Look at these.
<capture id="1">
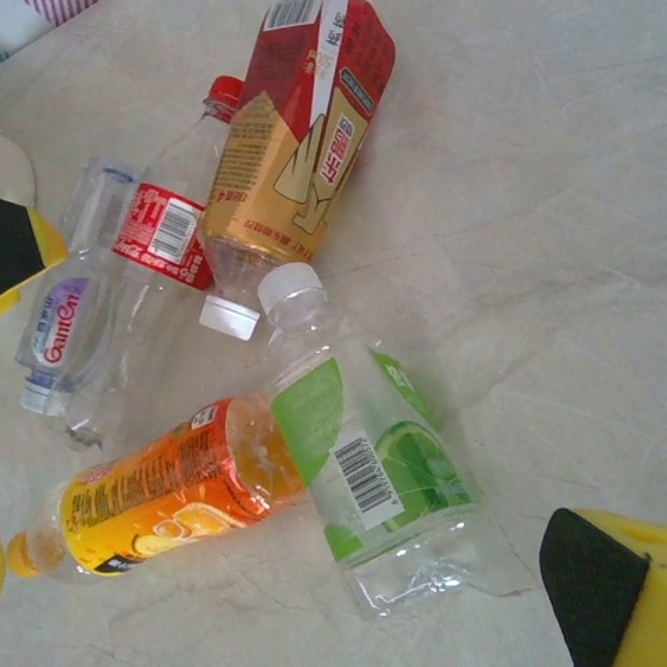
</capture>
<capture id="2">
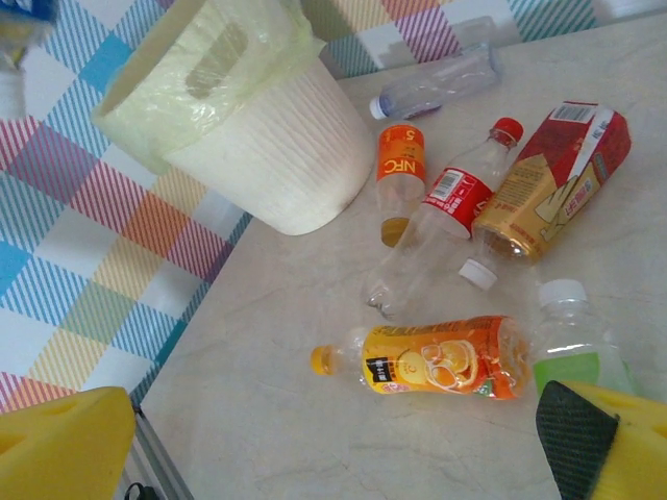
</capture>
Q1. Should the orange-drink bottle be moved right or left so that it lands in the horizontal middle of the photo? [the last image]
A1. Left.

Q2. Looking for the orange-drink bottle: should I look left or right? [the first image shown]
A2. Left.

